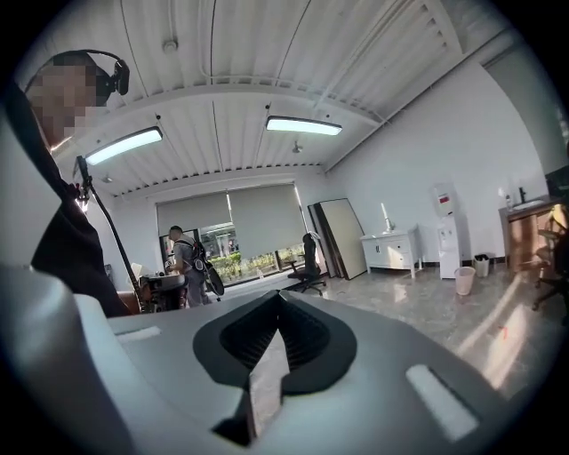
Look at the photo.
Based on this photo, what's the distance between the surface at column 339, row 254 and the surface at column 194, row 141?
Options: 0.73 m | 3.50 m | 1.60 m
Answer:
3.50 m
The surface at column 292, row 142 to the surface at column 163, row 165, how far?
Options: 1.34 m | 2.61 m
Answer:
2.61 m
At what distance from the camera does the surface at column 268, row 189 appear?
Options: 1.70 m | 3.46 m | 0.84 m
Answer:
3.46 m
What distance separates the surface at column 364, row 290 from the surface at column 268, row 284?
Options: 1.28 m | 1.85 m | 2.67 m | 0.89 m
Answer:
1.85 m
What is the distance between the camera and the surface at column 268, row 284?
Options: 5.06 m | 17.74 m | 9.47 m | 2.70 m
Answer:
2.70 m
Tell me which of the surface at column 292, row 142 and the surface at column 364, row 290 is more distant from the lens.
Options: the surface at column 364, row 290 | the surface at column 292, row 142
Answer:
the surface at column 292, row 142
